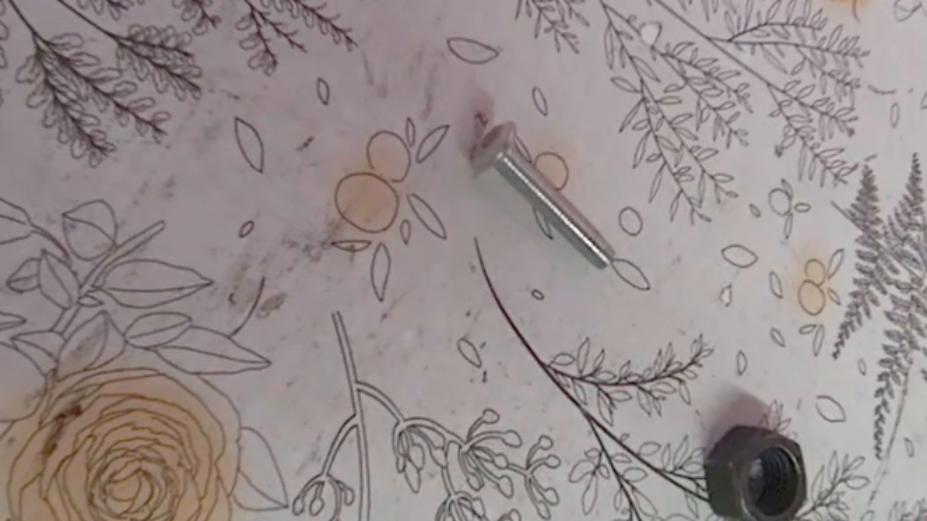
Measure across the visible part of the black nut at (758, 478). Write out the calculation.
Actual span ≈ 2.6 cm
Edge pixels: (705, 460), (808, 495)
Span in pixels = √((808 − 705)² + (495 − 460)²) = 109 px
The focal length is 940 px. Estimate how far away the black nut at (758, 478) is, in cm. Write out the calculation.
Depth = focal length × actual span / span in pixels = 940 × 2.6 / 109 = 22.4 cm
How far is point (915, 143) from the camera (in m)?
0.259
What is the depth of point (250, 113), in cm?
17.7
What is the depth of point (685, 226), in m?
0.221
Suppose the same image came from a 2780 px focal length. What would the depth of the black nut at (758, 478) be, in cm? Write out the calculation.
Depth = focal length × actual span / span in pixels = 2780 × 2.6 / 109 = 66.3 cm
